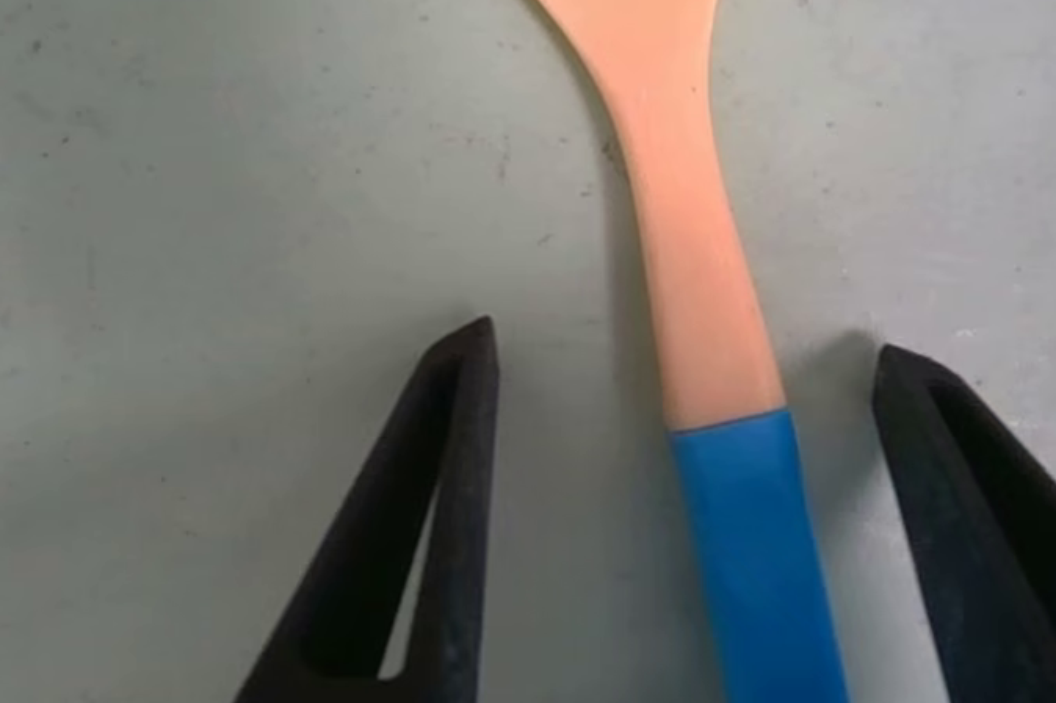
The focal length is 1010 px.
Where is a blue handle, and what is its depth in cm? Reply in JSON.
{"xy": [741, 456], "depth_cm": 11.5}
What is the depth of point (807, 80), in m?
0.123
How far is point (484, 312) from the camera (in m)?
0.125
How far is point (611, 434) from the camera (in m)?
0.128
